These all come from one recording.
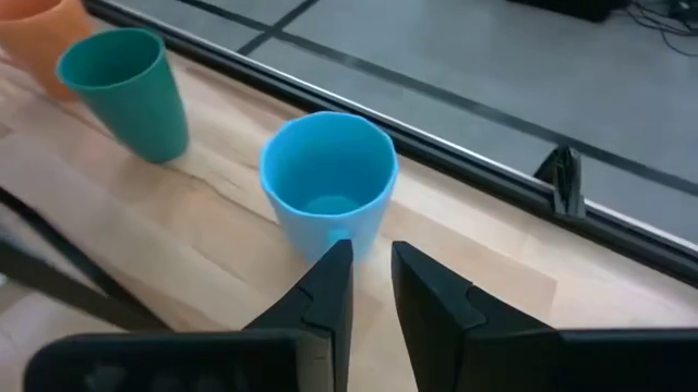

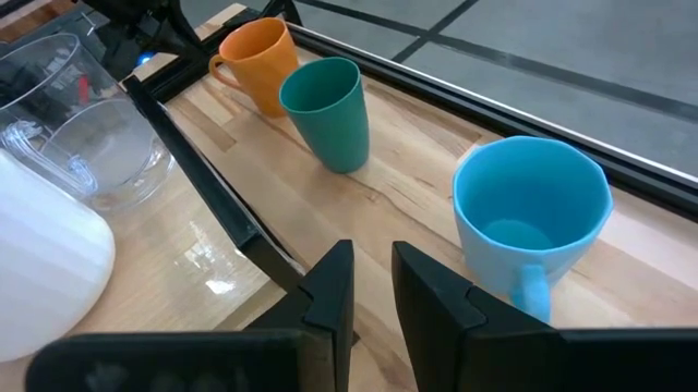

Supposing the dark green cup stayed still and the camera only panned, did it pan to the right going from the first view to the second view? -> No
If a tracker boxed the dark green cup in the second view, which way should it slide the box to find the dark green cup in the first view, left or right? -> Left
